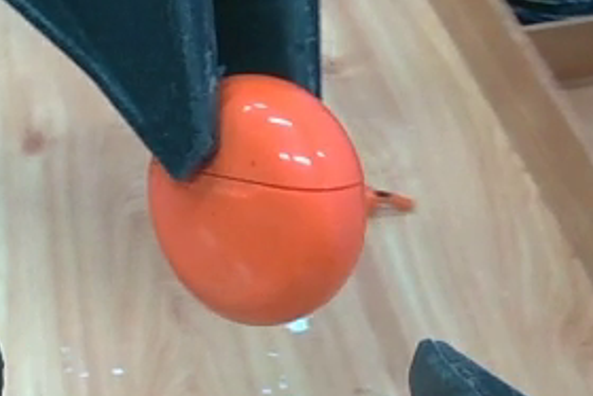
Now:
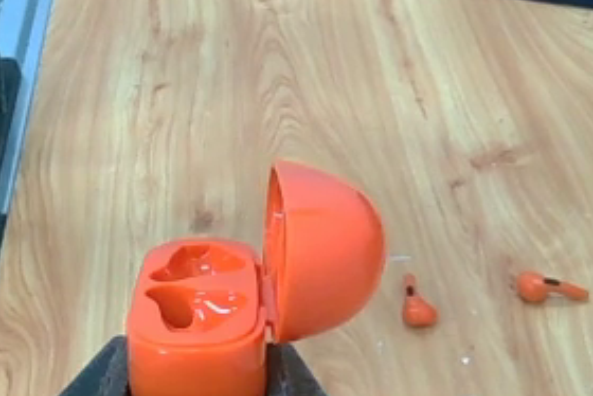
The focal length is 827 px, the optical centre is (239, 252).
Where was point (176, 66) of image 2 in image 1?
out of view
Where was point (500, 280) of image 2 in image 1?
hidden
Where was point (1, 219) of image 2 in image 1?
out of view
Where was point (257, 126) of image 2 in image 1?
hidden
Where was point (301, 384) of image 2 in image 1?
on the gripper
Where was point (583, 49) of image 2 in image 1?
out of view
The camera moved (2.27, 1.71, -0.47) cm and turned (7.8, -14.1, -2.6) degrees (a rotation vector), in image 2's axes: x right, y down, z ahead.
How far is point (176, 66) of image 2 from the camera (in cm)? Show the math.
In image 1: out of view, so can't triangulate
Depth ≈ 56.1 cm
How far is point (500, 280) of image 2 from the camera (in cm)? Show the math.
In image 1: hidden, so can't triangulate
Depth ≈ 40.8 cm
